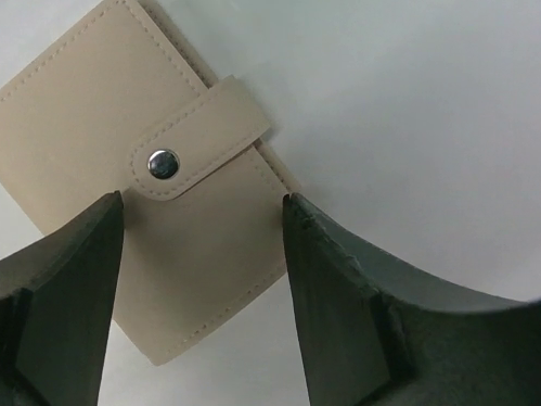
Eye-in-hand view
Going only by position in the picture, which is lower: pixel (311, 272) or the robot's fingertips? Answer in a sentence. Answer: In the picture, pixel (311, 272) appears lower than the robot's fingertips.
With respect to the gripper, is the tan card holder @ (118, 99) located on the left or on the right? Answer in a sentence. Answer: To bring the tool in line with the tan card holder, nudge it left.
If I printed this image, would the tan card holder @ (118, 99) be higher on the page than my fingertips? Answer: Yes.
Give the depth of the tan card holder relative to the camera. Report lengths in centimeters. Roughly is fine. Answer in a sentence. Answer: The distance between the lens and the tan card holder is 15cm.
